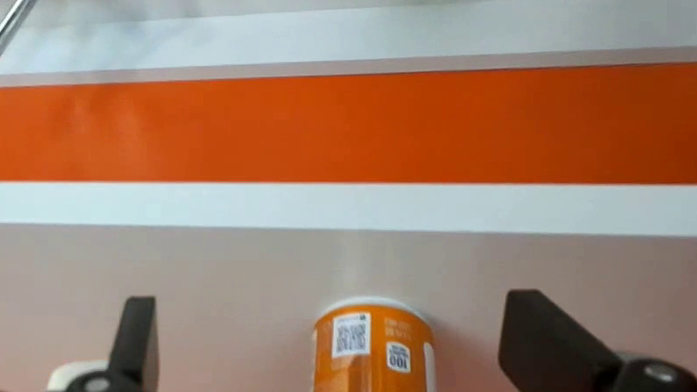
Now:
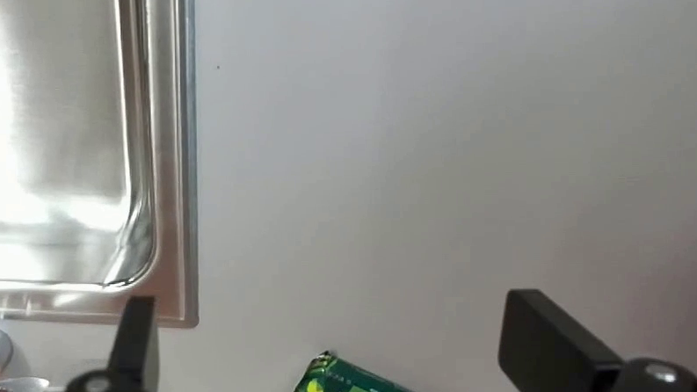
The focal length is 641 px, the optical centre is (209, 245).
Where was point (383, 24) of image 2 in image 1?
out of view
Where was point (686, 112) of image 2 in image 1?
out of view
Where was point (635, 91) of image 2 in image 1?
out of view
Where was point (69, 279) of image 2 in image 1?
out of view
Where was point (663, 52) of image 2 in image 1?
out of view
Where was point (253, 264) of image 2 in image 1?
out of view
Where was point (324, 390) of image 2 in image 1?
out of view
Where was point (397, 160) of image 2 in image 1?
out of view
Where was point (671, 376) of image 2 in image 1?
on the gripper
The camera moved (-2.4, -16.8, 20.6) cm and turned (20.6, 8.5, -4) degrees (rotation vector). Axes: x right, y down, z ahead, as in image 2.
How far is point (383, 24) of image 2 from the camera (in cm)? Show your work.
Same point in image 1: out of view, so can't triangulate
Estimated depth ≈ 41.6 cm
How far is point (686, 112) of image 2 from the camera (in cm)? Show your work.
Same point in image 1: out of view, so can't triangulate
Estimated depth ≈ 42.4 cm
